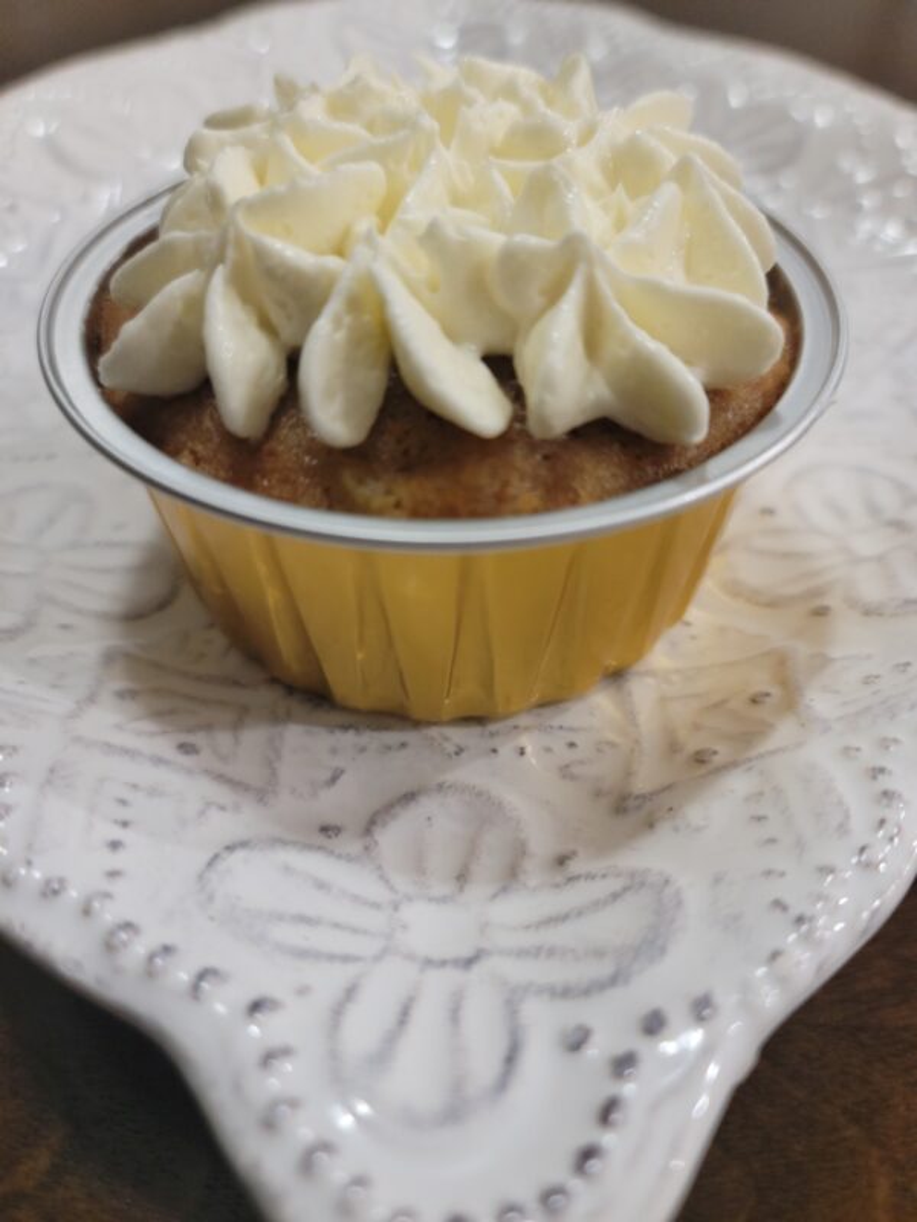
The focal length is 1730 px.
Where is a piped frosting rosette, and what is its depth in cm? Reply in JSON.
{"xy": [453, 258], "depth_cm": 16.9}
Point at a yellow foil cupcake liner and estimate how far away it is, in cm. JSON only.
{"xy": [436, 573], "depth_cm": 17.1}
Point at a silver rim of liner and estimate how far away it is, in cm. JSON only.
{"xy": [430, 532], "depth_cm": 16.2}
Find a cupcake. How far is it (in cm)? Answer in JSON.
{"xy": [447, 375], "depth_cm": 16.5}
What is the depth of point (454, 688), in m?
0.188
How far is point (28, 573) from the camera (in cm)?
20.7
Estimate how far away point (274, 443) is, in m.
0.172
